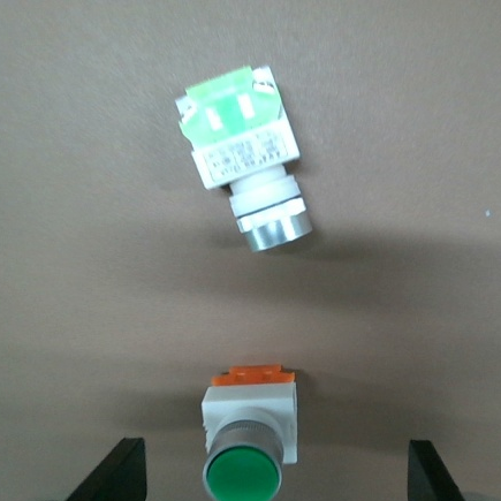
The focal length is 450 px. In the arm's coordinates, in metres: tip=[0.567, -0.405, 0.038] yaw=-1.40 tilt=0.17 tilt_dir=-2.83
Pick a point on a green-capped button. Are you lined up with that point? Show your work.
Green-capped button: pixel (245, 445)
Going straight down, the gripper lands at: (278, 450)
Offset right in the picture ≈ -0.011 m
Offset up in the picture ≈ 0.008 m
Picture right, in the arm's axes = (cos(yaw), sin(yaw)) = (cos(-1.40), sin(-1.40)) = (0.170, -0.985)
Picture up, in the arm's axes = (-sin(yaw), cos(yaw)) = (0.985, 0.170)
Move = offset right × picture right + offset up × picture up = -0.011 × (0.170, -0.985) + 0.008 × (0.985, 0.170) = (0.006, 0.012) m
New position = tip + move = (0.567, -0.405) + (0.006, 0.012) = (0.573, -0.393) m
Length of the move = √(0.006² + 0.012²) = 0.013 m
Lined up (within 0.02 m)? 0.013 < 0.02, so yes
